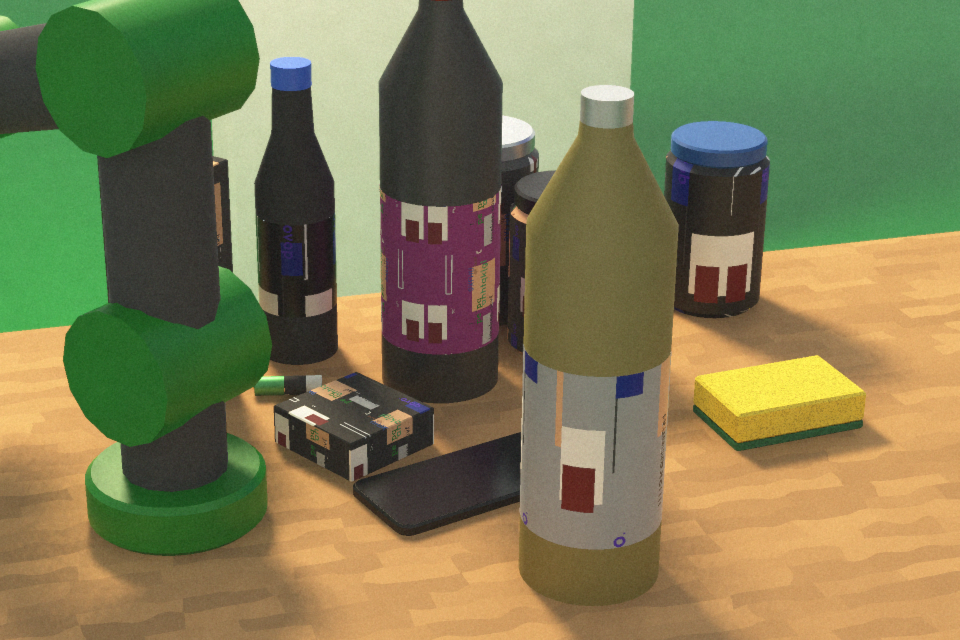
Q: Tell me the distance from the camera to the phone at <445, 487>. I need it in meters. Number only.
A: 1.27
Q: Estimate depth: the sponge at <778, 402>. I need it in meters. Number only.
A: 1.34
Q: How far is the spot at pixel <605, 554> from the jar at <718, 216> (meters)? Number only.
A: 0.44
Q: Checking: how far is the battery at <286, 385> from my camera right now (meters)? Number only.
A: 1.40
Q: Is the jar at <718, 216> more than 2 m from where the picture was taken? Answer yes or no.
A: No.
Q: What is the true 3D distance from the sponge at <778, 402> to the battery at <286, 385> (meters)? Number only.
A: 0.36
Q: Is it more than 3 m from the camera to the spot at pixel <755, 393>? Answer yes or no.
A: No.
